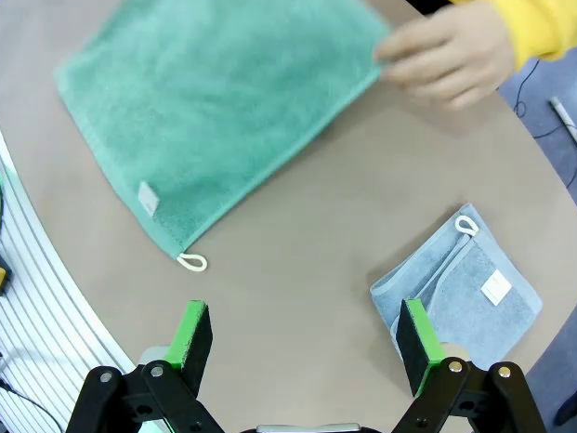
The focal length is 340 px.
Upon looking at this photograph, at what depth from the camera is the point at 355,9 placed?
1.142 ft

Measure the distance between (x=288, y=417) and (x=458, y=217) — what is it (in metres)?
0.310

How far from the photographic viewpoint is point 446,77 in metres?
0.257

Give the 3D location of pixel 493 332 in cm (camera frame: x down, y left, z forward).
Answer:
(14.0, -24.9, 34.1)

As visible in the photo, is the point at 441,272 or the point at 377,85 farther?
the point at 377,85

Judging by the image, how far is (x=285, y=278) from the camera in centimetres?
36.8

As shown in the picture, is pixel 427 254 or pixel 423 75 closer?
pixel 423 75

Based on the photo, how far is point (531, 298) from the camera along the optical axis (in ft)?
1.115

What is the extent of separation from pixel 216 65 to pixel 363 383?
42.0cm

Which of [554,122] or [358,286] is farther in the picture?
[554,122]

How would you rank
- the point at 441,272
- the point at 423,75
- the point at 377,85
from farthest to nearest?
the point at 377,85, the point at 441,272, the point at 423,75

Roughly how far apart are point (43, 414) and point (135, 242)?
0.497m

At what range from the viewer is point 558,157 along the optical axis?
126.9cm

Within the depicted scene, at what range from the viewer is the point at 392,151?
384 millimetres

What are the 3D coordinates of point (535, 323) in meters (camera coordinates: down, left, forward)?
(0.148, -0.342, 0.362)

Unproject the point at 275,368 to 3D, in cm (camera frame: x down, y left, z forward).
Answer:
(17.2, 1.5, 35.7)

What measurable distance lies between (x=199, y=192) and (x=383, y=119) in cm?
23.4

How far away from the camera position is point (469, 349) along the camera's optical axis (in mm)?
341

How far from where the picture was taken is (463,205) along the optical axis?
1.215 ft

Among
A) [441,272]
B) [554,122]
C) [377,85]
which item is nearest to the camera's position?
[441,272]

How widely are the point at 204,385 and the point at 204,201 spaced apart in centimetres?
21.5

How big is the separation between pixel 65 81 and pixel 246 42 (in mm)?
278

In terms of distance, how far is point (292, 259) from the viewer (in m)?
0.370
